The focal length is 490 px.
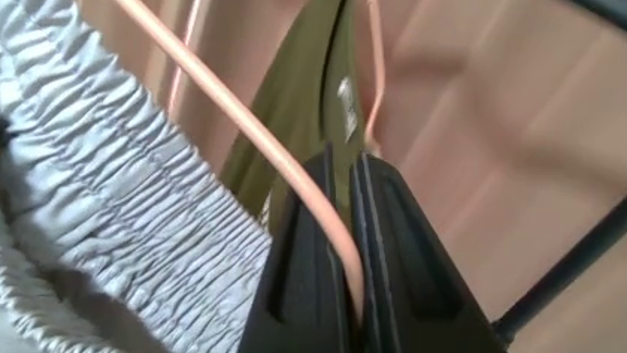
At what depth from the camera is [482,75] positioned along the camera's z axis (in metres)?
0.51

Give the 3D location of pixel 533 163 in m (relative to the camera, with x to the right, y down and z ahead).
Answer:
(0.242, -0.014, 0.531)

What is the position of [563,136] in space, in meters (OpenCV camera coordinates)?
(0.262, -0.041, 0.505)

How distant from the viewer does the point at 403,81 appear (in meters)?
0.55

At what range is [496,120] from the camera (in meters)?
0.53

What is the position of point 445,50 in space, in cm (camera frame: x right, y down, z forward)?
(14.0, -13.3, 51.3)

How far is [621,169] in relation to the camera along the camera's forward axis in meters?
0.50

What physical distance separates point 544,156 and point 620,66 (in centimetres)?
11.4

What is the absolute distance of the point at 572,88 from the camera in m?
0.48

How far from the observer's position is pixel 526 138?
52.1 centimetres

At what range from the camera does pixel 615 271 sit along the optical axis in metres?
0.56

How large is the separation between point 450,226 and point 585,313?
0.20 metres

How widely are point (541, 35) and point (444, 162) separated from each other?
174 mm

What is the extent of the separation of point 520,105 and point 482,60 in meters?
0.06

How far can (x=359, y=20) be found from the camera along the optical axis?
0.54 m

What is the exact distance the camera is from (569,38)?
458 millimetres

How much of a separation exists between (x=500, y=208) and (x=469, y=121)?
11.5cm
